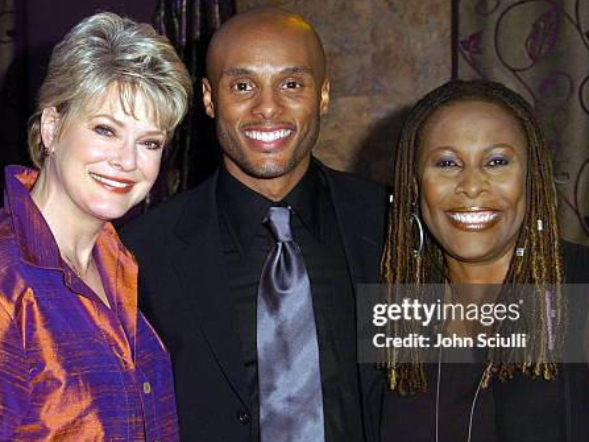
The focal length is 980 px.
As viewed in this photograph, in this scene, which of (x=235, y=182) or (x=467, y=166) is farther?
(x=235, y=182)

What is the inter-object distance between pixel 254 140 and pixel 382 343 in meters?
0.57

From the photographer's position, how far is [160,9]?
4101 millimetres

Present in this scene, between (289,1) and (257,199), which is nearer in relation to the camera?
(257,199)

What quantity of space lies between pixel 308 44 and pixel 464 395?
95 centimetres

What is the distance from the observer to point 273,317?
219 cm

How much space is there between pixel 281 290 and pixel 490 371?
500 mm

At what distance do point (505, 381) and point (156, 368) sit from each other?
0.71m

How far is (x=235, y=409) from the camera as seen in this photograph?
6.99 ft

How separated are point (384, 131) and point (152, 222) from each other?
200 cm

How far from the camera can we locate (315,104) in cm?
242

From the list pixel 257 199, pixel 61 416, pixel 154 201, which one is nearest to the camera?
pixel 61 416

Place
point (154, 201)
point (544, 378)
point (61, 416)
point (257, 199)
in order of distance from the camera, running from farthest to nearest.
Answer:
point (154, 201) → point (257, 199) → point (544, 378) → point (61, 416)

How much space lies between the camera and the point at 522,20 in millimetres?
4021

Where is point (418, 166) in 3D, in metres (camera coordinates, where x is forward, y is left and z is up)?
(2.13, -0.27, 0.12)

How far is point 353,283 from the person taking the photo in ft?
7.50

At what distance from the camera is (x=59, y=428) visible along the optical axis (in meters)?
1.64

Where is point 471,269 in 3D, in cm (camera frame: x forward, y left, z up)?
(212, -38, -11)

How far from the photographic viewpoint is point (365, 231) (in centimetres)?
237

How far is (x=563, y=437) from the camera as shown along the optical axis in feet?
6.31

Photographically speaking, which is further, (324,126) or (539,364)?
(324,126)

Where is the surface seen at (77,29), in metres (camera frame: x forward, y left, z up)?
(1.81, 0.40, 0.35)

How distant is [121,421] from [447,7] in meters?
2.86
